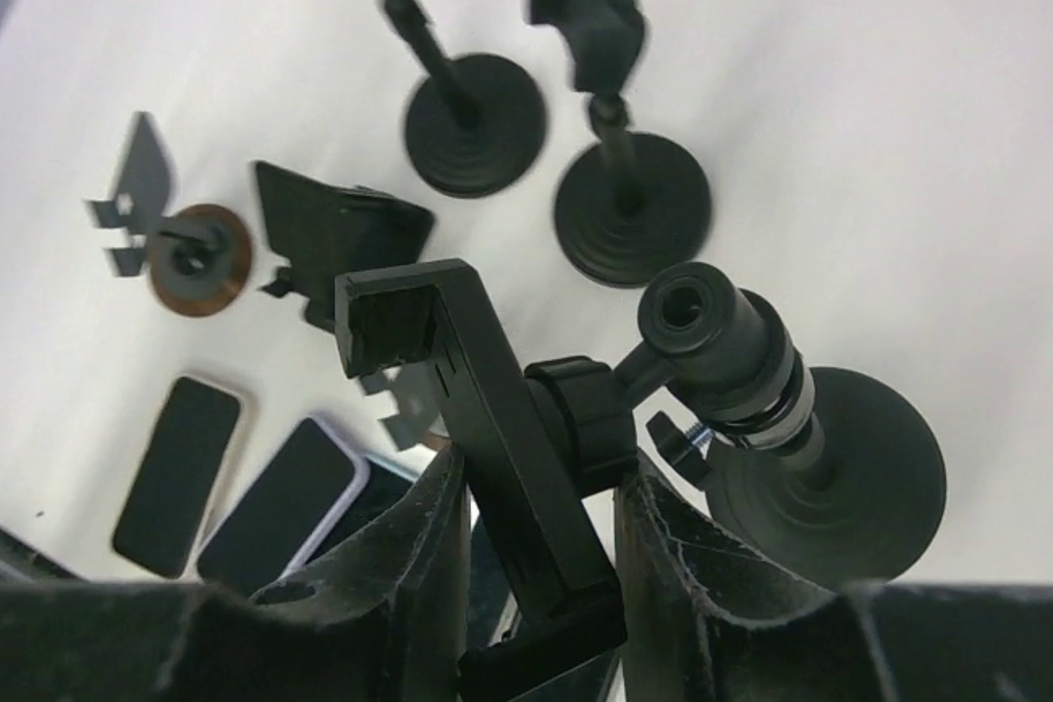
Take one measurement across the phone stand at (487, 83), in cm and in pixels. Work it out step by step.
Real span ≈ 9.2 cm
Edges: (412, 96), (530, 77)
Apparent span = sqrt((530 - 412)^2 + (96 - 77)^2) = 120 px
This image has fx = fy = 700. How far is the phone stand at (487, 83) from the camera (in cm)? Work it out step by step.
Depth = focal length * real span / apparent span = 700 * 9.2 / 120 = 53.7 cm
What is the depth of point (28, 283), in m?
0.595
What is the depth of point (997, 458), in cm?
43.3
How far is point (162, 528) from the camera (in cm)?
52.4
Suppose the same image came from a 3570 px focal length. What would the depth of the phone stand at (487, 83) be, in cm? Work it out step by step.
Depth = focal length * real span / apparent span = 3570 * 9.2 / 120 = 273.7 cm
